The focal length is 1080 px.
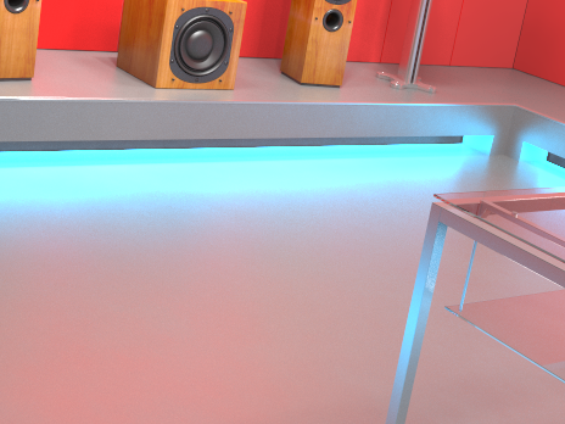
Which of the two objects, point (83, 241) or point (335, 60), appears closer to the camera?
point (83, 241)

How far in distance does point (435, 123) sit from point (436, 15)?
1068mm

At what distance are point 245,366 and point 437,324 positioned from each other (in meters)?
0.69

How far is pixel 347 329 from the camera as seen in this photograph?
2.93 m

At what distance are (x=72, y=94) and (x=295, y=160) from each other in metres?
1.02

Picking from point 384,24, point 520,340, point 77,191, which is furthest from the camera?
point 384,24

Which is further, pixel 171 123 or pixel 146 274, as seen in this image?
pixel 171 123

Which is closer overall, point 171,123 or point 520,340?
point 520,340

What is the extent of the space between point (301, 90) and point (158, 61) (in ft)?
2.35

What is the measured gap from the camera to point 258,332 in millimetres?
2828

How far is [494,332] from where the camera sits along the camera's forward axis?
6.02ft

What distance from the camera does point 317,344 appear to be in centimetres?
282

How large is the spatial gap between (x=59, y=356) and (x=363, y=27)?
3.29 metres

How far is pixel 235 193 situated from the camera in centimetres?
391

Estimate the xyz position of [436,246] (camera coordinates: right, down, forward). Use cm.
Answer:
(26, 6, 182)

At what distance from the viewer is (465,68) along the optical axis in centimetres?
586

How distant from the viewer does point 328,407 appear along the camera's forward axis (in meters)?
2.50

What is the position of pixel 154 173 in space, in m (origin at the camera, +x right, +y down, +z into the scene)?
(-0.47, -0.14, 3.97)

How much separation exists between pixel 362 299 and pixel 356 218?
0.74m

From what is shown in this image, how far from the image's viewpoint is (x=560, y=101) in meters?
5.38

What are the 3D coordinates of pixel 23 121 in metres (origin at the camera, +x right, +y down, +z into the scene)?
(-0.89, -0.31, 3.72)

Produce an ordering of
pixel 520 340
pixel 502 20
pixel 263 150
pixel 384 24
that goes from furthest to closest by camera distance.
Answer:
pixel 502 20, pixel 384 24, pixel 263 150, pixel 520 340

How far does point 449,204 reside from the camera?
1.78 metres
